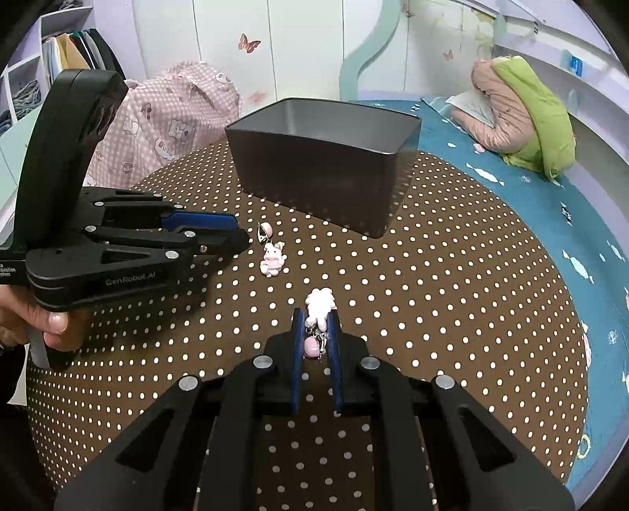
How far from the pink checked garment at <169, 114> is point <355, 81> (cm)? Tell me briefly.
Roughly 104.6 centimeters.
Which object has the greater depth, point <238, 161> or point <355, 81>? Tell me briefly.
My answer is point <355, 81>.
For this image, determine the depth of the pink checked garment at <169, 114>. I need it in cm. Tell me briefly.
62.5 centimeters.
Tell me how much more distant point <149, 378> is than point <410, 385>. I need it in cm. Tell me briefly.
By about 4.4 centimeters.
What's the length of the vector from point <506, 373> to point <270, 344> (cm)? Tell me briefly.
They're about 13.9 centimeters apart.
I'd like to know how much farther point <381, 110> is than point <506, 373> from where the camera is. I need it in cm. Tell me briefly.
Point <381, 110> is 8.3 centimeters farther back.
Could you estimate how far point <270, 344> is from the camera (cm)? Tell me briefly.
Point <270, 344> sits about 9.1 centimeters away.
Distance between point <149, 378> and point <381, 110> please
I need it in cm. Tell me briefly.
I'd say 27.3 centimeters.
